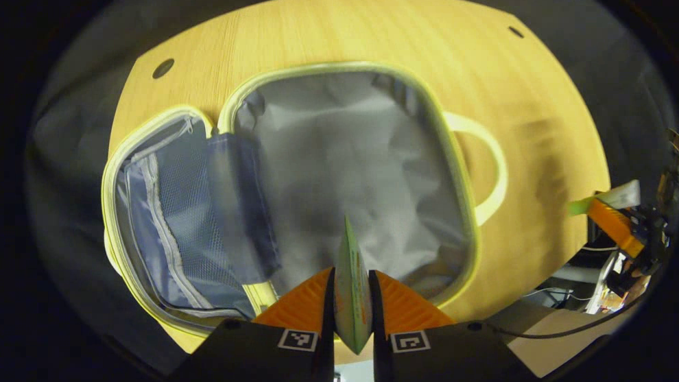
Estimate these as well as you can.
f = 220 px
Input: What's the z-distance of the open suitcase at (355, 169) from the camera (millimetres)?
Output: 268 mm
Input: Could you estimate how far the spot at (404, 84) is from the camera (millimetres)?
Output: 221 mm
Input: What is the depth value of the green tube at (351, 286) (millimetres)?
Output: 103 mm
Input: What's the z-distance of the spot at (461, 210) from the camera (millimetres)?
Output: 207 mm
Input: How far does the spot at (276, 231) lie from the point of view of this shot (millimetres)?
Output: 250 mm
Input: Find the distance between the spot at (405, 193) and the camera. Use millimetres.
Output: 267 mm
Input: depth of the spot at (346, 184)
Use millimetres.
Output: 266 mm
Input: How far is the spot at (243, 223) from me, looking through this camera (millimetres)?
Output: 193 mm
